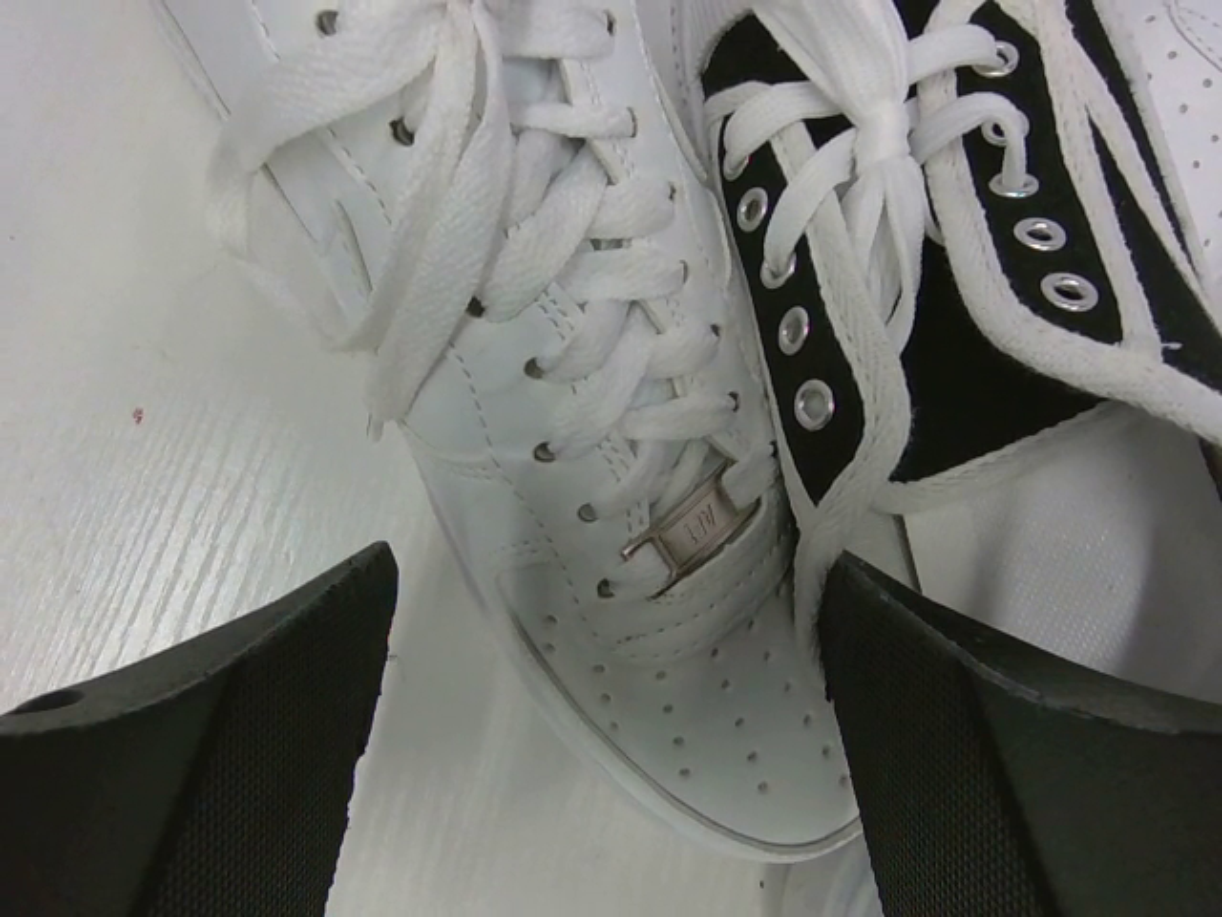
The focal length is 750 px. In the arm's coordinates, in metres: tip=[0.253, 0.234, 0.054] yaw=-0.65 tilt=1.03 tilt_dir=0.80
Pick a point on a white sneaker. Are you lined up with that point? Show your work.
White sneaker: at (575, 402)
Going straight down, the gripper lands at: (597, 564)
Gap right in the picture ~ -0.011 m
Gap up in the picture ~ 0.024 m
Picture right, in the arm's axes = (cos(yaw), sin(yaw)) = (cos(-0.65), sin(-0.65)) = (0.796, -0.605)
Picture up, in the arm's axes = (-sin(yaw), cos(yaw)) = (0.605, 0.796)
Move = gap right * picture right + gap up * picture up = -0.011 * (0.796, -0.605) + 0.024 * (0.605, 0.796) = (0.006, 0.026) m
New position = tip + move = (0.253, 0.234) + (0.006, 0.026) = (0.259, 0.260) m
Length of the move = sqrt(0.006**2 + 0.026**2) = 0.027 m
Lined up (within 0.02 m)? 0.027 >= 0.02, so no
